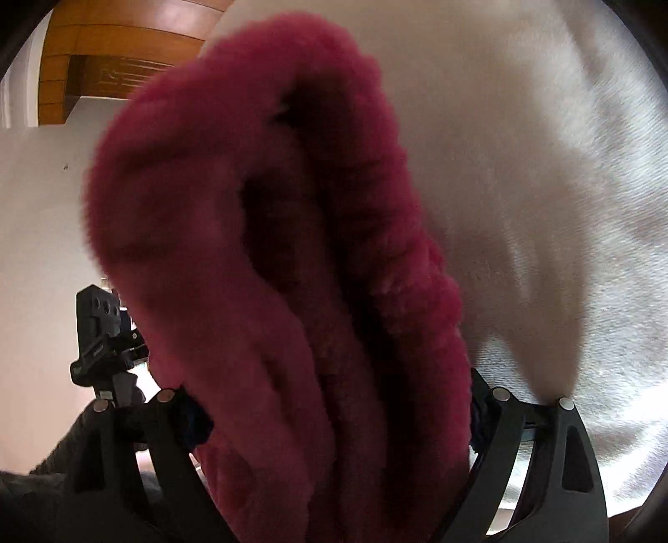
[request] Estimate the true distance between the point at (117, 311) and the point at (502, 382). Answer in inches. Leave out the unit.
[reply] 17.6
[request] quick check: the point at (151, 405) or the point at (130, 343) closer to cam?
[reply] point at (151, 405)
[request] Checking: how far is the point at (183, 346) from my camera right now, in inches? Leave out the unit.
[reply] 2.3
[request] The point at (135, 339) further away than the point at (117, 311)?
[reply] No.
